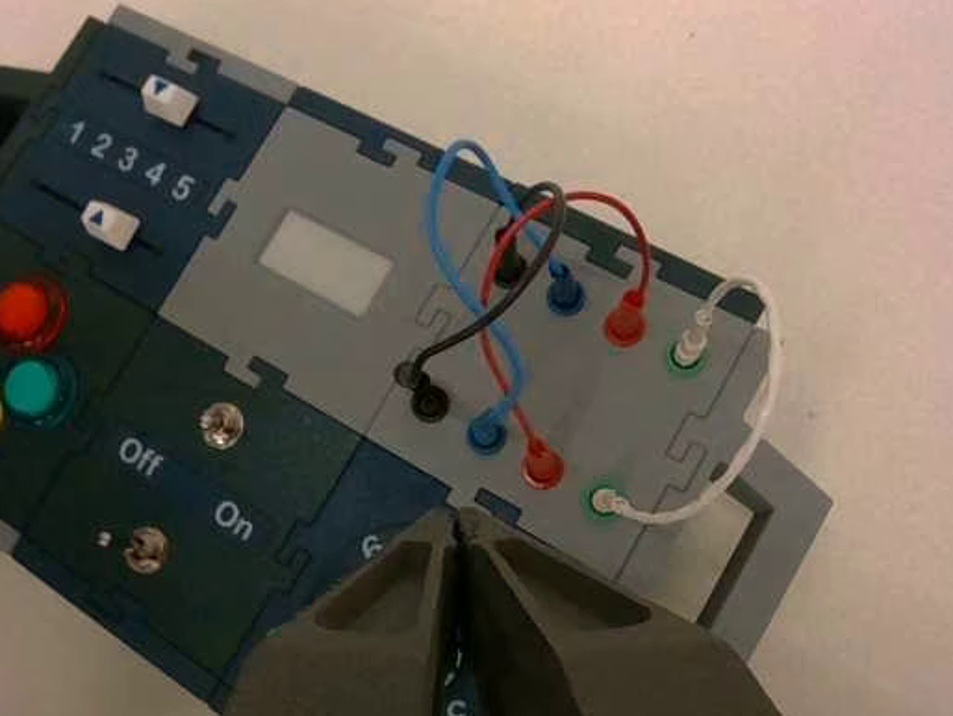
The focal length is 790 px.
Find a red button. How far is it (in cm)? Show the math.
Location: (30, 303)
Opposite edges: (28, 279), (28, 349)
Size in pixels = 349 - 279 = 70 px
Actual size ~ 2.8 cm
Distance from the camera = focal length * actual size / size in pixels = 790 * 2.8 / 70 = 31.6 cm
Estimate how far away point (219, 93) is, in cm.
32.3
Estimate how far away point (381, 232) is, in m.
0.298
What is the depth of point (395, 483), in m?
0.278
